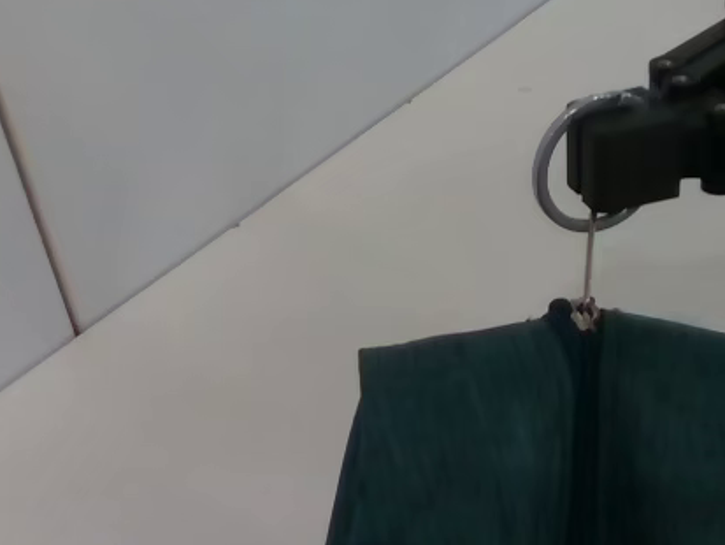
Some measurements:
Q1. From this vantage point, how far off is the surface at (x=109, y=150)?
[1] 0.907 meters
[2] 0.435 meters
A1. 2

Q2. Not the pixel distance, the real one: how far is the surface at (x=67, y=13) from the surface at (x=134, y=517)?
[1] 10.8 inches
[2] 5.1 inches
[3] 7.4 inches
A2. 3

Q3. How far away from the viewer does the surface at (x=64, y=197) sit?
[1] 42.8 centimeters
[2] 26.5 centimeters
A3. 1

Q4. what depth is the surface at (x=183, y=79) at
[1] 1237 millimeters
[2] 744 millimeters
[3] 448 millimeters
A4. 3

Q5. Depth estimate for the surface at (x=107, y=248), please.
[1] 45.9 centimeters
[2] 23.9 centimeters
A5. 1

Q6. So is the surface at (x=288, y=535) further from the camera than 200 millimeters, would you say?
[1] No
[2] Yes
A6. 2

